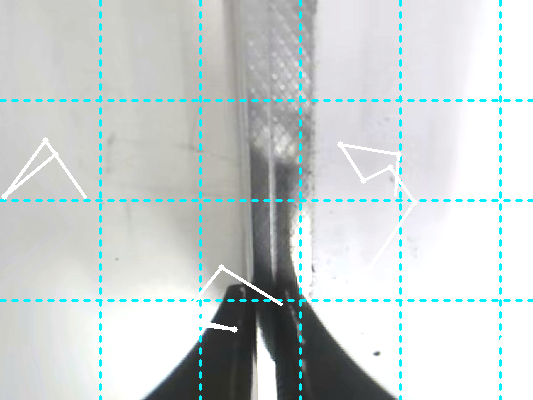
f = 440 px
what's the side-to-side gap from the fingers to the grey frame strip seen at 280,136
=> right by 0.5 cm
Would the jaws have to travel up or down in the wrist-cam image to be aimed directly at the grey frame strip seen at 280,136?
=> up
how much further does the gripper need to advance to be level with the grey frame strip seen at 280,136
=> 1.2 cm
